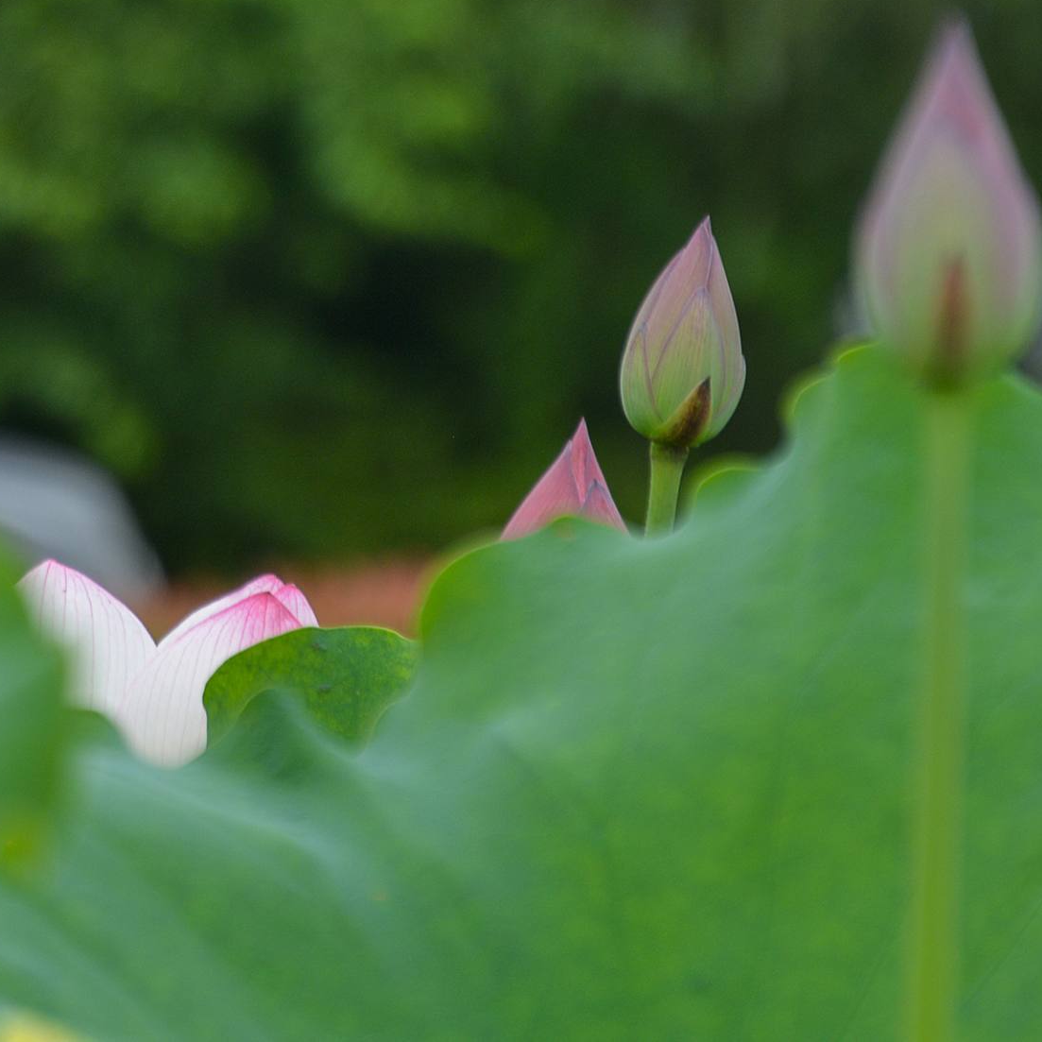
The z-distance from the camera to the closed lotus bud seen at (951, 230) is 80.4 cm.
